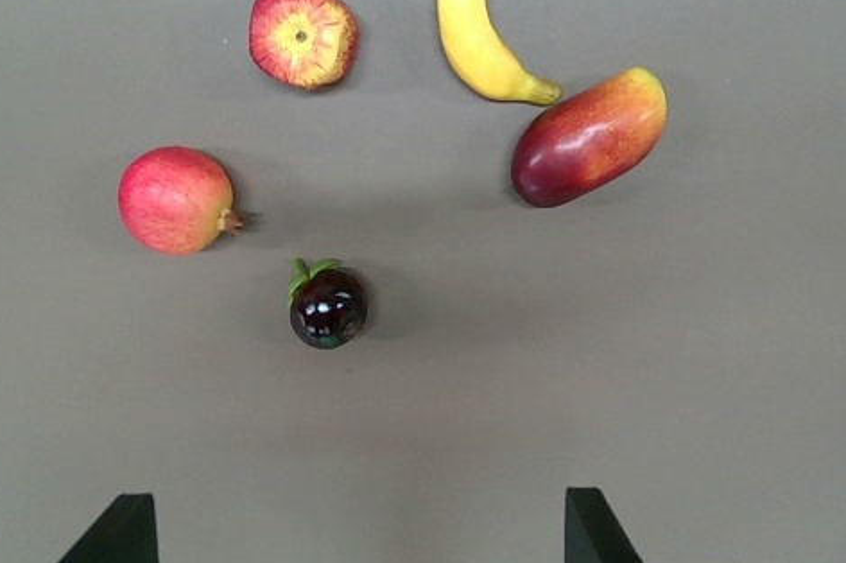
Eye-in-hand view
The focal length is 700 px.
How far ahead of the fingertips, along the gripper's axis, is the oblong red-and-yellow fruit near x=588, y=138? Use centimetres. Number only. 31.0
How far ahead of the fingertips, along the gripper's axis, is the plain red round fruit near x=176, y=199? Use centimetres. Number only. 31.1
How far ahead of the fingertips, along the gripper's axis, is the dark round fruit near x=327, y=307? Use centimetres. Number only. 34.0
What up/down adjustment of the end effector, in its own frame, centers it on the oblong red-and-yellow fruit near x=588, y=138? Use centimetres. up: 10.6
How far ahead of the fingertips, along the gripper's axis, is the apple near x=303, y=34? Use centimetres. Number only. 29.4
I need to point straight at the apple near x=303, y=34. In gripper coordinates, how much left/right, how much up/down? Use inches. left: 2.3 / up: 6.7
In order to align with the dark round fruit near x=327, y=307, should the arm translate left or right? left
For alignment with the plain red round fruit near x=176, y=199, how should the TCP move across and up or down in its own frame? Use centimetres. left: 14.7 / up: 6.5
